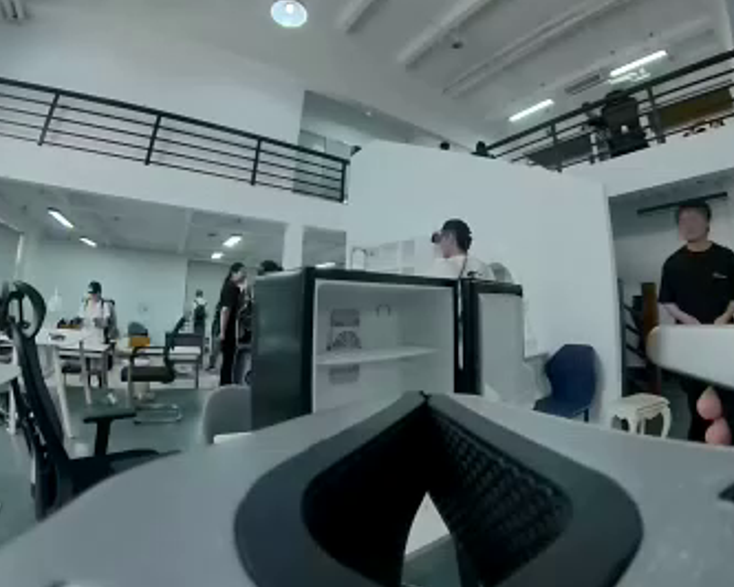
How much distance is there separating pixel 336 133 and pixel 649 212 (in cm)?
506.8

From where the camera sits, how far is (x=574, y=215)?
219.6cm

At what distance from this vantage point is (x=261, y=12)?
4.184m

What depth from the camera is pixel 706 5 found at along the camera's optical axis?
2382mm

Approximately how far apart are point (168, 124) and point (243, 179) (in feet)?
4.152

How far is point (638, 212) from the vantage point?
319.7 cm

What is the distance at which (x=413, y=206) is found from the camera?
145.22 inches

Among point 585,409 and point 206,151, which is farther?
point 206,151

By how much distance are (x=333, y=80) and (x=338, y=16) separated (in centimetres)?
112.4

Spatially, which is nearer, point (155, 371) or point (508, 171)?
point (508, 171)

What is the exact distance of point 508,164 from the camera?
268.8cm

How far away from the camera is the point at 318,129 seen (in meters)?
5.331

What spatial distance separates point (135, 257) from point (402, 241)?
4158 millimetres

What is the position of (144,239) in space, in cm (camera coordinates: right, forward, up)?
(-345.8, 479.0, 71.7)

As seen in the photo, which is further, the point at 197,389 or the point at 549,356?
the point at 197,389

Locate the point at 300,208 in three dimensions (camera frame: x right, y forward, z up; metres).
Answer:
(-0.997, 4.830, 1.227)

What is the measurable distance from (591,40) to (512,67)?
1608 millimetres

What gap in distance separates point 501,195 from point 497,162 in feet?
1.140

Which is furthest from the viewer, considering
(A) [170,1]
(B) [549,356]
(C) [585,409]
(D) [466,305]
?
(A) [170,1]

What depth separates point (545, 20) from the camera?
3.911m

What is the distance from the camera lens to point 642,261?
3.200 metres

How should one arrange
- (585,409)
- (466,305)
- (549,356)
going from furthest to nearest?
(549,356) → (585,409) → (466,305)

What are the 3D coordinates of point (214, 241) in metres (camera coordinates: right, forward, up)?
(-2.453, 5.221, 0.770)
